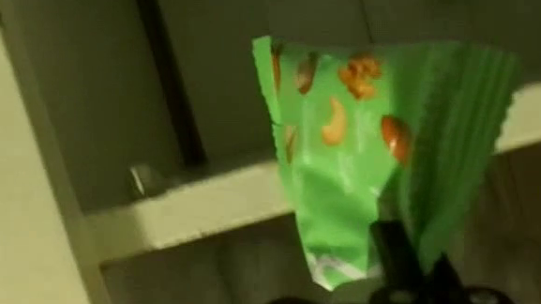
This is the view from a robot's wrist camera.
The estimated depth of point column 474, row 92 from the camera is 6.2 inches.
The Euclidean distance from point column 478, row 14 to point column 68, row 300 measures 15.2 inches.
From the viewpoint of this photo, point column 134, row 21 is 21.4 inches away.
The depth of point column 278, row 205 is 10.4 inches.
